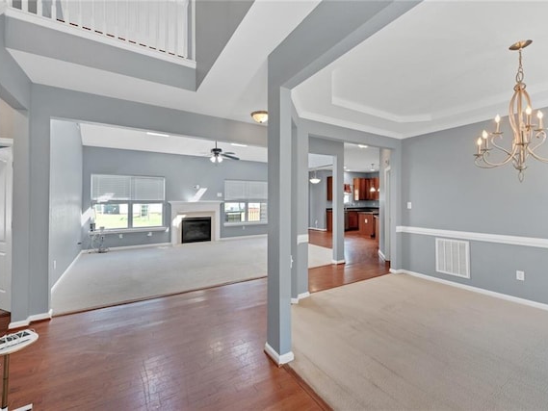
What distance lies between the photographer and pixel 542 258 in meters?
3.25

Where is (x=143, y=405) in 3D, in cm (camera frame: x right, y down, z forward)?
(-90, 137, 172)

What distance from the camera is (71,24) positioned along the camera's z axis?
236cm

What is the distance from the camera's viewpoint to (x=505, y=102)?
128 inches

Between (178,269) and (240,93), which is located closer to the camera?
(240,93)

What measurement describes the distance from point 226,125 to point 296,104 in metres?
1.21

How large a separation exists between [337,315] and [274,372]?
4.14 feet

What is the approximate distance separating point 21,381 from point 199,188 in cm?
690

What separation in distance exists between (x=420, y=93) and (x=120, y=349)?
4.45 metres

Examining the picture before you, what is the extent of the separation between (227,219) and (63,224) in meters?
5.11

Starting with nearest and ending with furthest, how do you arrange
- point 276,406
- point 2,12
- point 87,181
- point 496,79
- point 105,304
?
point 276,406, point 2,12, point 496,79, point 105,304, point 87,181

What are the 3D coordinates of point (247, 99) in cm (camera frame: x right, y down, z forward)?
(-34, -133, 316)

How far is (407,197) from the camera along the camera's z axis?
15.7 feet

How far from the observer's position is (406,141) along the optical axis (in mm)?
4750

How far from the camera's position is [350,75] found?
2.75 metres

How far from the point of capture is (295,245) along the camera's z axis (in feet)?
10.9

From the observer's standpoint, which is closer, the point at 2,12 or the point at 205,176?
the point at 2,12

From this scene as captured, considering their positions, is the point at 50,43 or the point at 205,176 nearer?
the point at 50,43

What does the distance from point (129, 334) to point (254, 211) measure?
7.25 meters

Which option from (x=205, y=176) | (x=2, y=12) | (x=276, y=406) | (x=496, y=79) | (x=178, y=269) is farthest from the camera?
(x=205, y=176)

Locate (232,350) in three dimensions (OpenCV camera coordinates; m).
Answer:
(-0.39, 1.35, 2.34)

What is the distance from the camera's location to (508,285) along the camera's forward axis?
3.53m

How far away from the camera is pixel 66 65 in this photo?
7.94ft
